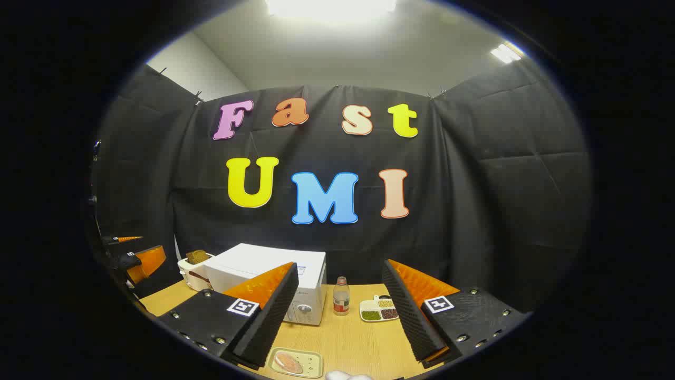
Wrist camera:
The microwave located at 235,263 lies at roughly 46.2 cm from the camera.
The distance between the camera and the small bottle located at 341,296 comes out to 47.7 cm.
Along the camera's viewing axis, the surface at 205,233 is 75.3 cm out.
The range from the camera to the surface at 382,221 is 85.3 cm.
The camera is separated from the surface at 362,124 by 88.8 cm.
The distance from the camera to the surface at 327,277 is 82.6 cm.
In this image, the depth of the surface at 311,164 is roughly 86.9 cm.
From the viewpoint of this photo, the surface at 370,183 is 86.9 cm away.
